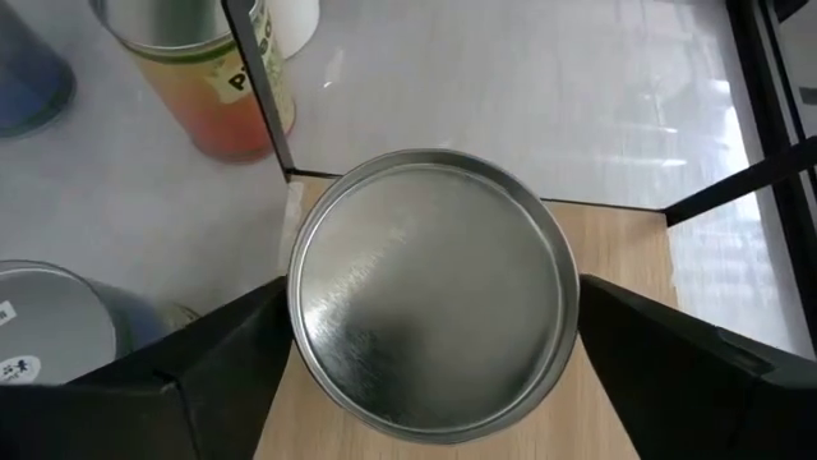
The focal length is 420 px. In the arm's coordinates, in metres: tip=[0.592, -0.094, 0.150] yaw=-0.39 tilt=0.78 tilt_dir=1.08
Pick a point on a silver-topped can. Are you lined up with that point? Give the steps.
Silver-topped can: pixel (432, 294)
Spot straight below the gripper: (444, 300)
Gap right in the image ≈ -0.005 m
Gap up in the image ≈ -0.001 m
Image right, in the arm's axes = (cos(yaw), sin(yaw)) = (cos(-0.39), sin(-0.39)) = (0.925, -0.380)
Image up, in the arm's axes = (-sin(yaw), cos(yaw)) = (0.380, 0.925)
Move = gap right * image right + gap up * image up = -0.005 * (0.925, -0.380) + (-0.001) * (0.380, 0.925) = (-0.005, 0.001) m
Target = tip + move = (0.592, -0.094) + (-0.005, 0.001) = (0.587, -0.093) m
Length of the move = sqrt((-0.005)^2 + 0.001^2) = 0.005 m
Lined up (within 0.02 m)? 0.005 < 0.02, so yes
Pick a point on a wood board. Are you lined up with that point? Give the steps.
Wood board: pixel (627, 256)
Spot straight below the gripper: (444, 300)
Gap right in the image ≈ 0.111 m
Gap up in the image ≈ 0.046 m
Image right, in the arm's axes = (cos(yaw), sin(yaw)) = (cos(-0.39), sin(-0.39)) = (0.925, -0.380)
Image up, in the arm's axes = (-sin(yaw), cos(yaw)) = (0.380, 0.925)
Move = gap right * image right + gap up * image up = 0.111 * (0.925, -0.380) + 0.046 * (0.380, 0.925) = (0.120, 0.000) m
Target = tip + move = (0.592, -0.094) + (0.120, 0.000) = (0.712, -0.094) m
Length of the move = sqrt(0.120^2 + 0.000^2) = 0.120 m
Lined up (within 0.02 m)? 0.120 >= 0.02, so no
